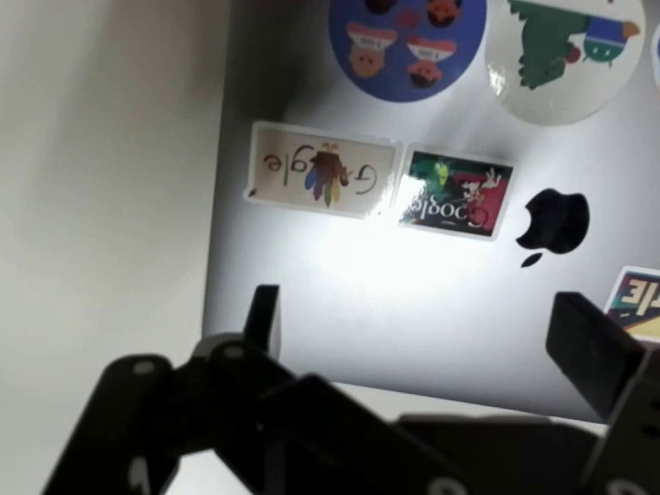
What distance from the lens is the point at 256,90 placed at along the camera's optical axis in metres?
0.218

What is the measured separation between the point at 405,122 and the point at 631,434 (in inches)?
6.43

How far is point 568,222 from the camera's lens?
24.1 cm

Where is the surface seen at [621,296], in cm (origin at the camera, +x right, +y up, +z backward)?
(14.6, -2.5, -25.6)

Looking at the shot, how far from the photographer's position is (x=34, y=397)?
0.955ft

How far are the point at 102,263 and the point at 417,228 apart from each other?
0.527ft

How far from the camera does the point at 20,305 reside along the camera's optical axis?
0.267 metres

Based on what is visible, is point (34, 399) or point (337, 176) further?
point (34, 399)

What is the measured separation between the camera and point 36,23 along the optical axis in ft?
0.702

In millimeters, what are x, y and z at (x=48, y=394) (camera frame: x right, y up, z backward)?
(-163, -86, -291)

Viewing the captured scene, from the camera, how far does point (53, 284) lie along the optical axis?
262 mm

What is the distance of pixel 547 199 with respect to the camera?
9.30 inches

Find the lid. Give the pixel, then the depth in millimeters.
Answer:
[390, 337], 268 millimeters

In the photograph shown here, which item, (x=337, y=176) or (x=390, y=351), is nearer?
(x=337, y=176)

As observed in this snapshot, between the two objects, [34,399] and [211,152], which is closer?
[211,152]

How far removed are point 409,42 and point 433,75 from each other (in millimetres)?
17

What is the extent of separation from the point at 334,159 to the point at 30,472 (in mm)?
276

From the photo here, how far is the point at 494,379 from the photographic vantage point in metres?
0.278
